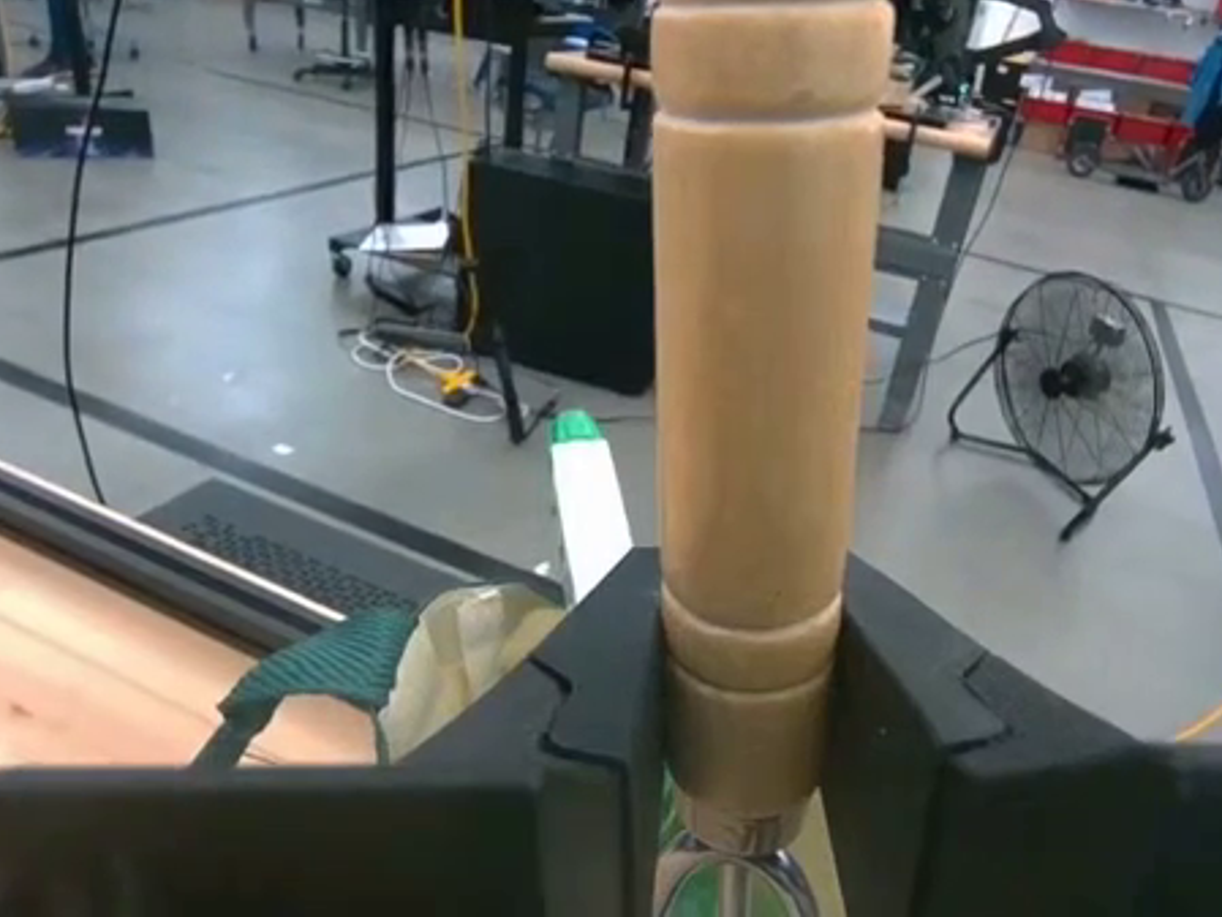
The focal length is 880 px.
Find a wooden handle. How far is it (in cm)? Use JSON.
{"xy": [771, 20], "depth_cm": 6.1}
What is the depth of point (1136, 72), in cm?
626.5
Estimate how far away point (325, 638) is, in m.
0.186
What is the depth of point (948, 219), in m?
2.349
